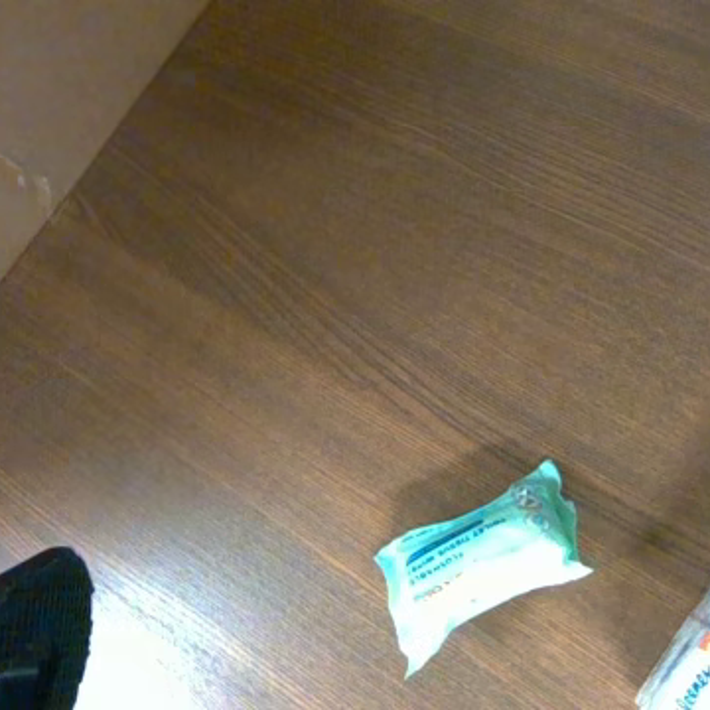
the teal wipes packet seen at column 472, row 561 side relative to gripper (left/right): right
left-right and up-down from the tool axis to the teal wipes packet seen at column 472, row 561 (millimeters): right: 13; down: 178
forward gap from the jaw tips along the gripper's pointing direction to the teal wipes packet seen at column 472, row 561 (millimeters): 190
